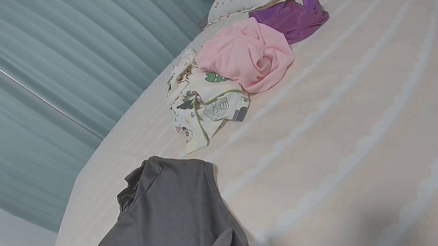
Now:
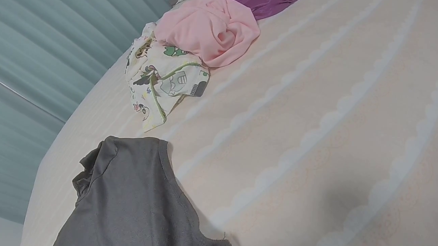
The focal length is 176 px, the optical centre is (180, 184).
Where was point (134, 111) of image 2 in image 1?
[177, 133]
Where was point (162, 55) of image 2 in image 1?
[203, 82]
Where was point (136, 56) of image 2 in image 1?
[177, 81]
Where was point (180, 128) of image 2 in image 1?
[224, 151]
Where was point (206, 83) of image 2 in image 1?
[247, 108]
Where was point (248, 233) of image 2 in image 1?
out of view
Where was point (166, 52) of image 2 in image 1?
[207, 79]
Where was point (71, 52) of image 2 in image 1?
[109, 73]
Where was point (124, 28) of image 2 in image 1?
[158, 51]
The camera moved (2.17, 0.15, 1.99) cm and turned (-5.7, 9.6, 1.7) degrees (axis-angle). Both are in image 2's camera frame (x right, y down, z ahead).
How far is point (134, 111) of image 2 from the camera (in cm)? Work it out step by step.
Same point in image 1: (177, 133)
Lens distortion: too large to triangulate
Depth by eye ≈ 37.1 cm
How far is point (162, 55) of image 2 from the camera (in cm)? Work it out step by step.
Same point in image 1: (203, 82)
Lens distortion: too large to triangulate
Depth by eye ≈ 26.9 cm
